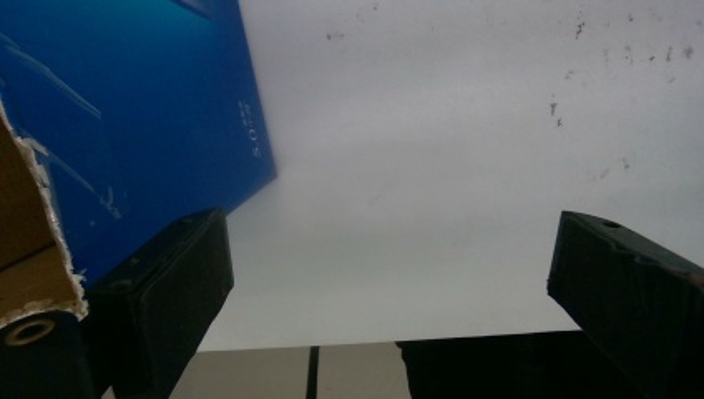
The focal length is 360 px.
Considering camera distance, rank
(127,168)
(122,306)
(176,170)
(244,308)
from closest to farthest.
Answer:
(122,306) < (127,168) < (176,170) < (244,308)

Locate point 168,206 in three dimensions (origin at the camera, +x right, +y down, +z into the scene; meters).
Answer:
(-0.064, 0.002, 0.125)

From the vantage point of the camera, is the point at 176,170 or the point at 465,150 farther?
the point at 465,150

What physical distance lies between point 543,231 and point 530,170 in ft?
0.147

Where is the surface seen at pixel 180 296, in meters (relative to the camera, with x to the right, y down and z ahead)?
(-0.035, 0.020, 0.074)

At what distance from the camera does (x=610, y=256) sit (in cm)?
7.5

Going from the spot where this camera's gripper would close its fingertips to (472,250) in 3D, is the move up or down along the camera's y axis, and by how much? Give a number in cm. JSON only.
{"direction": "down", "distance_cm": 2.8}

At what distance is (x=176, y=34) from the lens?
0.470ft

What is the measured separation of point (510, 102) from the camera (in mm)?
222

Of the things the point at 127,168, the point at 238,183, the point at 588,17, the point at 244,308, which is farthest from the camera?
the point at 244,308

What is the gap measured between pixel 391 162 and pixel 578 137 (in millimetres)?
118

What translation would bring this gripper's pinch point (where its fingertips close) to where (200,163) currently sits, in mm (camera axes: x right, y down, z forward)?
(-73, -23, 36)

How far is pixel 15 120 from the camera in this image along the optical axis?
0.077 meters

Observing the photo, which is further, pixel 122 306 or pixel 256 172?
pixel 256 172

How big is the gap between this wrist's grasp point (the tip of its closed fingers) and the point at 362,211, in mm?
138

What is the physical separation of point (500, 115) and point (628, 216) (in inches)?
4.38

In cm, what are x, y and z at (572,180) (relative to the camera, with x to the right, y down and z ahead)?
(14.3, -1.3, 23.3)

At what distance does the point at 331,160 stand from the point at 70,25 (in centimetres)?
16.1

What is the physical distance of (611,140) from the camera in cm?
22.3

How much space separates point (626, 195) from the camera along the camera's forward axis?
0.763 ft

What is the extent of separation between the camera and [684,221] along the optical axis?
0.234 meters

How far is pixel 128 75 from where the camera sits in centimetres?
11.3

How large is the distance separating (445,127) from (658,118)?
12.7 centimetres

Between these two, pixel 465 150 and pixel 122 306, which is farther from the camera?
pixel 465 150

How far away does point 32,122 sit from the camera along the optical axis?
0.080 metres

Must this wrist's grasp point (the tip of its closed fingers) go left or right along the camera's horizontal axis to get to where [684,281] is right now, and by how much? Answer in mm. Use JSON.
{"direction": "right", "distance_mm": 46}

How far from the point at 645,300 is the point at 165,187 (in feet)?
0.444
